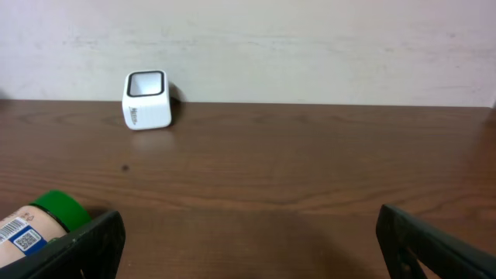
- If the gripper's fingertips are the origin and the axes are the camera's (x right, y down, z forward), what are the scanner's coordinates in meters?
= (-0.185, -0.109, 0.375)
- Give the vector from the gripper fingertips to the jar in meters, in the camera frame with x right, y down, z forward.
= (-0.185, 0.039, 0.128)
